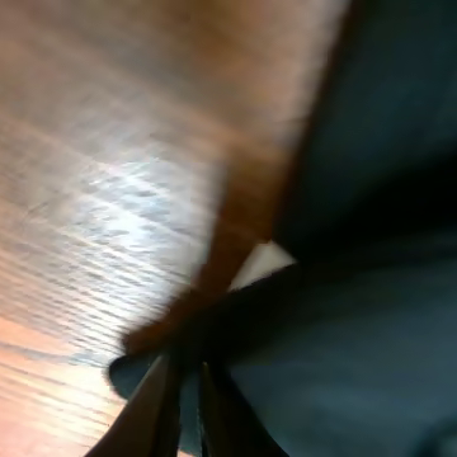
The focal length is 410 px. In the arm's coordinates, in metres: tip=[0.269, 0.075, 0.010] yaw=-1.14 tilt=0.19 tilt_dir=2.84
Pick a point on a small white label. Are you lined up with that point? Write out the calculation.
Small white label: at (260, 265)
Spot straight below the gripper: (196, 323)
Error right in the picture ~ 0.015 m
Error up in the picture ~ 0.021 m
Picture right, in the arm's axes = (cos(yaw), sin(yaw)) = (cos(-1.14), sin(-1.14)) = (0.418, -0.909)
Picture up, in the arm's axes = (-sin(yaw), cos(yaw)) = (0.909, 0.418)
Move = error right * picture right + error up * picture up = 0.015 * (0.418, -0.909) + 0.021 * (0.909, 0.418) = (0.025, -0.005) m
New position = tip + move = (0.269, 0.075) + (0.025, -0.005) = (0.294, 0.070) m
Length of the move = sqrt(0.025**2 + (-0.005)**2) = 0.025 m
Lined up (within 0.02 m)? 0.025 >= 0.02, so no
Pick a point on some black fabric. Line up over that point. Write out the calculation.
Black fabric: at (419, 255)
Spot straight below the gripper: (196, 323)
Error right in the picture ~ 0.047 m
Error up in the picture ~ 0.030 m
Picture right, in the arm's axes = (cos(yaw), sin(yaw)) = (cos(-1.14), sin(-1.14)) = (0.418, -0.909)
Picture up, in the arm's axes = (-sin(yaw), cos(yaw)) = (0.909, 0.418)
Move = error right * picture right + error up * picture up = 0.047 * (0.418, -0.909) + 0.030 * (0.909, 0.418) = (0.047, -0.030) m
New position = tip + move = (0.269, 0.075) + (0.047, -0.030) = (0.316, 0.045) m
Length of the move = sqrt(0.047**2 + (-0.030)**2) = 0.056 m
Lined up to begin with (within 0.02 m)? 0.056 >= 0.02, so no
